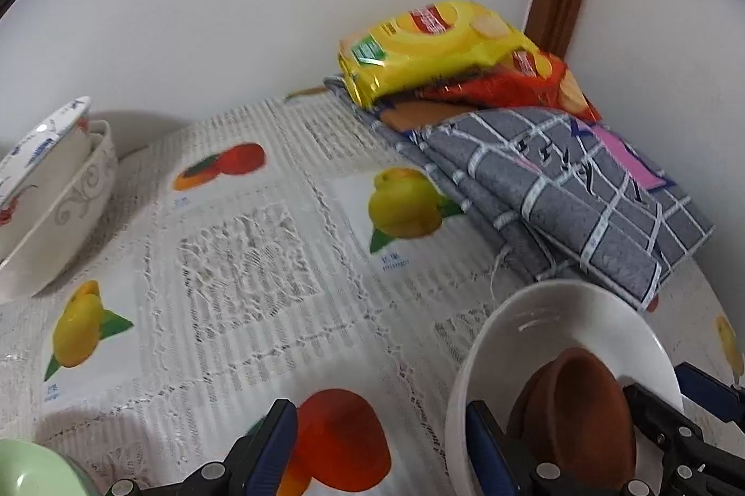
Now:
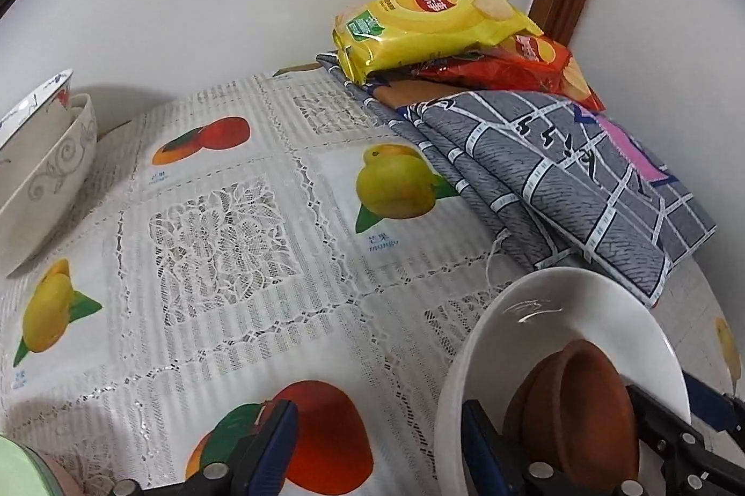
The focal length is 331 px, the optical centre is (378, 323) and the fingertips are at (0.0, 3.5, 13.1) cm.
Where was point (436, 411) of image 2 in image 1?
[446, 414]
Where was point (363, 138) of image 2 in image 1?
[373, 162]
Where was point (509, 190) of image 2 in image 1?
[509, 207]
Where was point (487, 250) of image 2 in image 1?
[490, 265]
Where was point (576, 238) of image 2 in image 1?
[572, 251]
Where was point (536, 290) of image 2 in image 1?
[534, 301]
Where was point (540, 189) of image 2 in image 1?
[537, 207]
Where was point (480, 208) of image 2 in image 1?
[483, 226]
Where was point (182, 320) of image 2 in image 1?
[213, 336]
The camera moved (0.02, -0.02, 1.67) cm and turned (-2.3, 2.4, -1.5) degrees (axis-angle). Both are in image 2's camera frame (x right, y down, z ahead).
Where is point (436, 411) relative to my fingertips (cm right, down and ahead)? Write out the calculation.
Same point in image 1: (446, 414)
Lens distortion: small
Without the rotation = (446, 414) rotated by (2.3, -2.4, 1.5) degrees = (429, 401)
Shift in y = 401 - 411 = -10 px
Pixels from centre = 401 - 323 = 78 px
Depth = (focal length * move down - pixels from centre * move ahead) / shift = (331 * (-0.02) - 78 * 1.67) / (-10) = (-6.62 - 130.26) / (-10) = -136.88 / (-10) = 13.7 cm
Right of the camera: about 2.5 cm
Down from the camera: about 3.8 cm
Offset = (right, down, depth) - fingertips = (2.5, 3.8, 13.7) - (0.0, 3.5, 13.1) = (2.5, 0.3, 0.6) cm
Between the fingers? maybe
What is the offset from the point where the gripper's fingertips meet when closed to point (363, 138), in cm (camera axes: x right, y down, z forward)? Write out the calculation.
Same point in image 1: (373, 162)
Lens distortion: too large to triangulate
Estimated depth: about 21.3 cm
Right of the camera: about -1.1 cm
Down from the camera: about -13.4 cm
Offset = (right, down, depth) - fingertips = (-1.1, -13.4, 21.3) - (0.0, 3.5, 13.1) = (-1.1, -16.9, 8.2) cm
Between the fingers? no
